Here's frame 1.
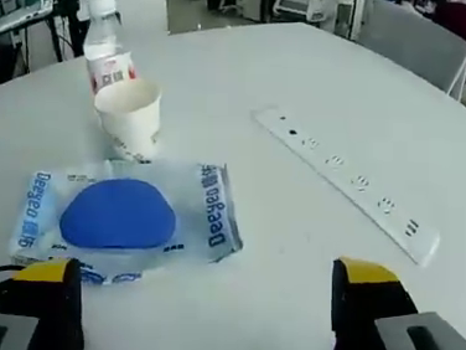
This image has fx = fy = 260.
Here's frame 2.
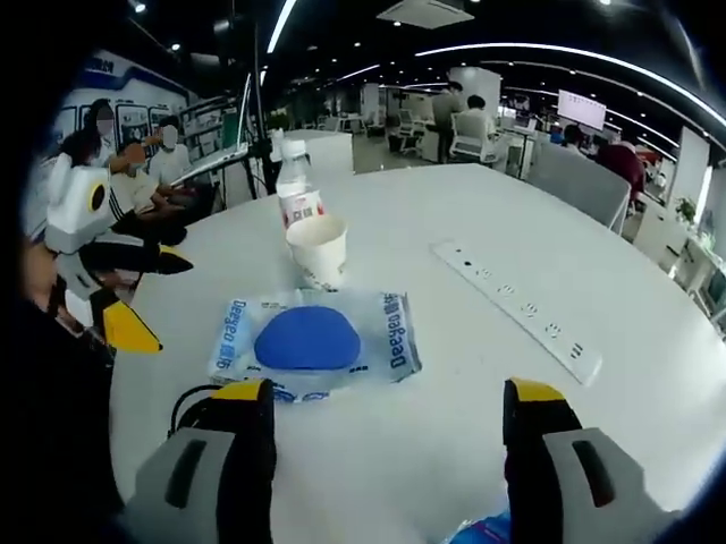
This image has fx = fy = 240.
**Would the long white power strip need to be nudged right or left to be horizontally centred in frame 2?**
left

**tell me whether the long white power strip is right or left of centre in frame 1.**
right

